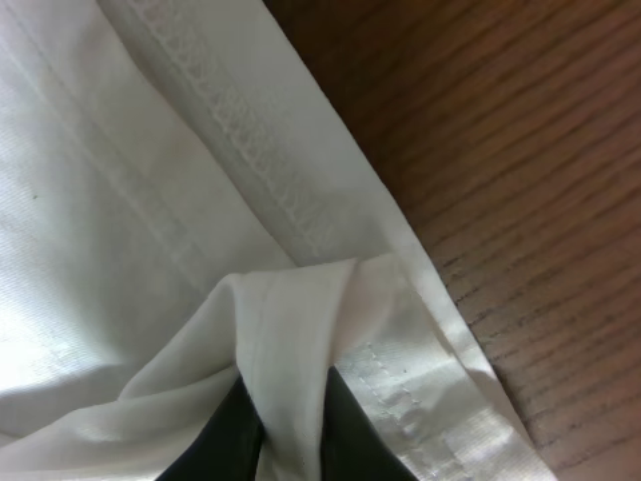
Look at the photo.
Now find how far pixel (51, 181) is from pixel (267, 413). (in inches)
Around 2.3 in.

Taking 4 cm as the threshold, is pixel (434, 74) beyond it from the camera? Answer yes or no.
yes

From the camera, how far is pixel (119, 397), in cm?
Close to 9.5 cm.

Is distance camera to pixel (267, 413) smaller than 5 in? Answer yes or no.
yes

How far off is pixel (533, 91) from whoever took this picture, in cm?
8.4 cm, roughly.

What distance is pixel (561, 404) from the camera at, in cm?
Approximately 10.4 cm.

